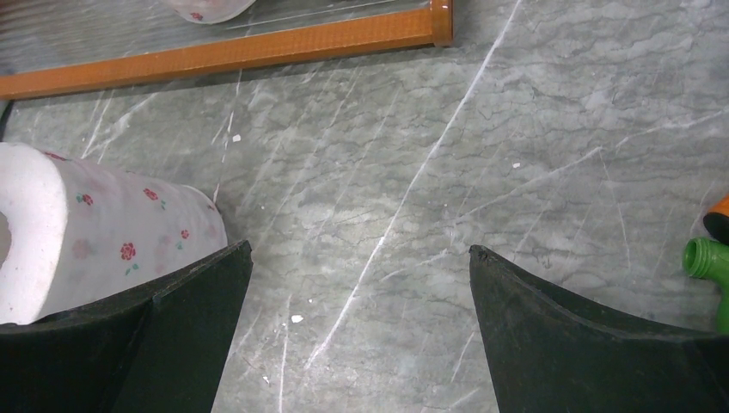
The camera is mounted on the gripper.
[request] How far ahead of your fingertips is the green fitting, counting only the way the gripper faces (cm)?
[reply] 1.5 centimeters
[request] The green fitting, left of the hand or right of it?
[reply] Right
